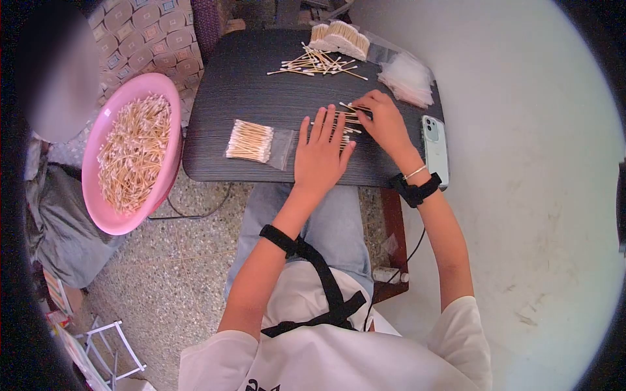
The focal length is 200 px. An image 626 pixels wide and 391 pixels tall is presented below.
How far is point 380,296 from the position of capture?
74.2 cm

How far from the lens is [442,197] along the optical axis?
296mm

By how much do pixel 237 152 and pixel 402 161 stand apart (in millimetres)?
272

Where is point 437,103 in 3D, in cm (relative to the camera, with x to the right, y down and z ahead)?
(28.8, -27.2, 41.7)

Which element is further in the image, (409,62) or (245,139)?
(409,62)

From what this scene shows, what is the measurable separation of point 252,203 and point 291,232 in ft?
0.819

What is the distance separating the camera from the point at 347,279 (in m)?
0.399

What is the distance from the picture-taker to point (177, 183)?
70.3 centimetres

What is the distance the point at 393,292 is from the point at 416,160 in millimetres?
636

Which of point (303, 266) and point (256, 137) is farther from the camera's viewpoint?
point (303, 266)

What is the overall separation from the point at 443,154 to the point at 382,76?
0.756 ft

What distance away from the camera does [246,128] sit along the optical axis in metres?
0.304

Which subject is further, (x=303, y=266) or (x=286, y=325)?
(x=303, y=266)

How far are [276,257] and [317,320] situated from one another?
152 millimetres

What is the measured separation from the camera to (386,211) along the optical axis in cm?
88.2

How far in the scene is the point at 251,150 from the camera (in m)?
0.304

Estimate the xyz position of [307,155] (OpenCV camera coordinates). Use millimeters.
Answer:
(-34, -86, 323)

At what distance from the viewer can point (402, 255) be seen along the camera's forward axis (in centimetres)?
78.8

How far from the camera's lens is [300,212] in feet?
1.009

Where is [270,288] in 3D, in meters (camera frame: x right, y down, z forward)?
(-0.090, 0.129, 0.287)

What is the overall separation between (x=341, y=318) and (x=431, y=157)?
38.6cm
